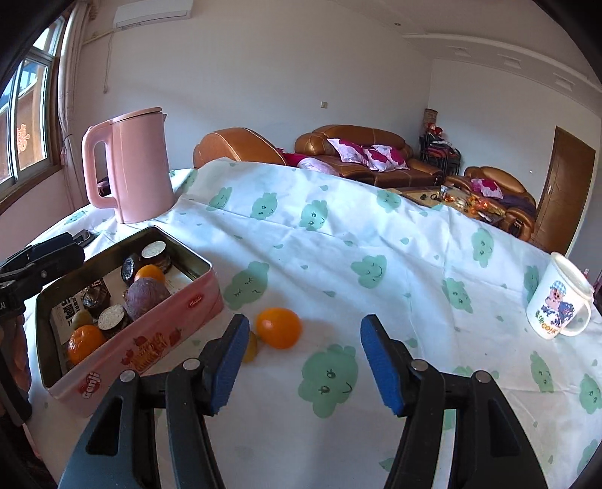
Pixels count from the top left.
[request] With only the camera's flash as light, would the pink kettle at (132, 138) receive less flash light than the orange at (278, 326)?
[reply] yes
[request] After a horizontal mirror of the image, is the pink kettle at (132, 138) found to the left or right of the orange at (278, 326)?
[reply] right
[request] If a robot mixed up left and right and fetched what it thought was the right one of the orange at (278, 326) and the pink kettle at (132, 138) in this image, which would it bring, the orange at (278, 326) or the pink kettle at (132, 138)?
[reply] the pink kettle
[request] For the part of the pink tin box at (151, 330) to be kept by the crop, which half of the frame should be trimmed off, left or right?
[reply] right
